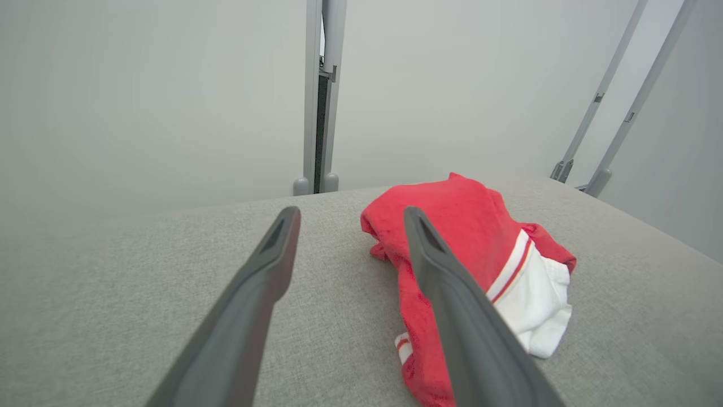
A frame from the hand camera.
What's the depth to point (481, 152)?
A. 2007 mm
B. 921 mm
B.
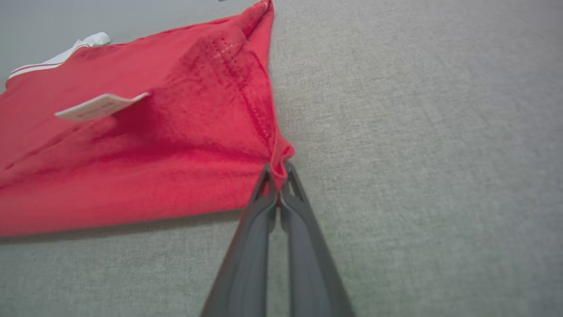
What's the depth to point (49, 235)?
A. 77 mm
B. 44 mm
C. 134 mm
C.
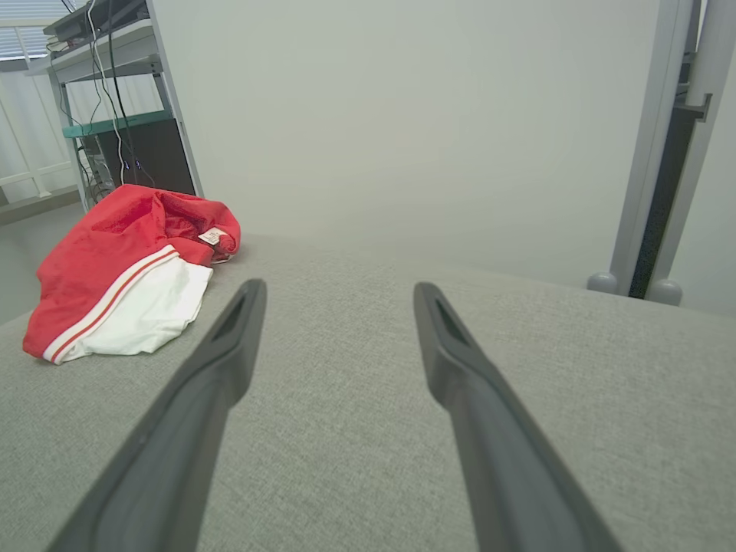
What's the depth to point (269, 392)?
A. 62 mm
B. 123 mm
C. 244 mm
C.
